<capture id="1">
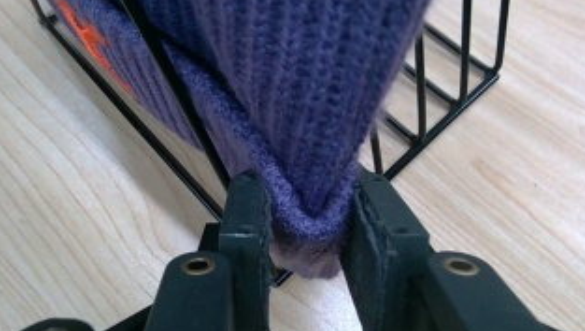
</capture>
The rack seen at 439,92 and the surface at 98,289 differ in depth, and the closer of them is the surface at 98,289.
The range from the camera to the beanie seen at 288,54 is 6.5 cm.
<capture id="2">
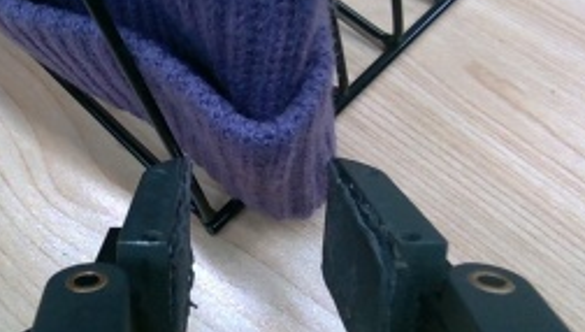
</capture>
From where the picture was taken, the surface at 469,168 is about 17.6 cm away.
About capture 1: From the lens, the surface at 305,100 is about 6.9 cm away.
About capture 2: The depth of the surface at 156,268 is 7.1 cm.
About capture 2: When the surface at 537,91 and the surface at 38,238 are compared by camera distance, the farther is the surface at 537,91.
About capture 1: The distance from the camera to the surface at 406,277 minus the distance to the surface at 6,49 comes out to -13.8 cm.
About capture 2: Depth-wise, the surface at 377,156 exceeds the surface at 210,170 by 3.9 cm.
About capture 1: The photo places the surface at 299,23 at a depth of 6.2 cm.
